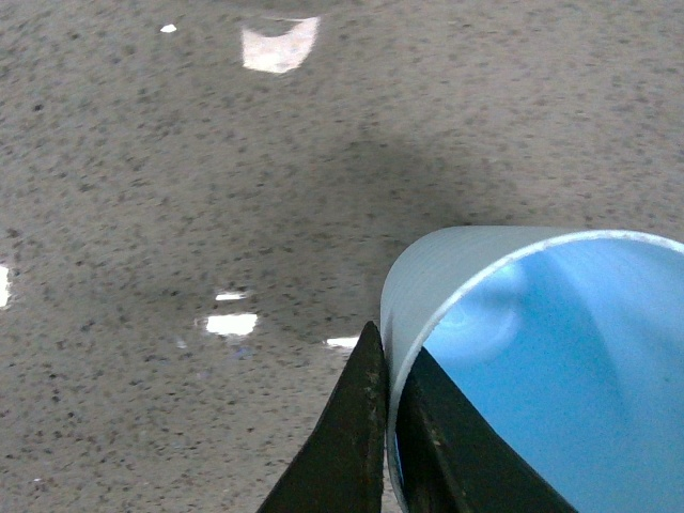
**Question:** What distance separates the surface at (410, 239) from the camera (cm)? Leave out the unit.
**Answer:** 17.1

**Question:** Find the distance between the surface at (252, 437) and the surface at (56, 51). [cm] Leave out the unit.
**Answer:** 15.9

**Question:** What distance separates the surface at (241, 248) from the surface at (500, 86) (cm)? Leave out the unit.
**Answer:** 12.1

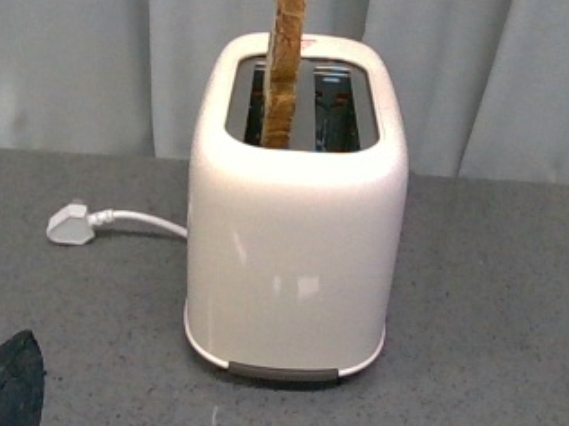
**Question:** What distance separates the surface at (139, 133) from the camera (cm)? Leave out the unit.
**Answer:** 72.2

**Question:** Find the distance between the surface at (180, 45) and the surface at (222, 97). [cm] Leave out the unit.
**Answer:** 23.3

**Question:** What distance separates the surface at (139, 133) from the surface at (488, 49) (cm)? Leave out the unit.
**Answer:** 34.4

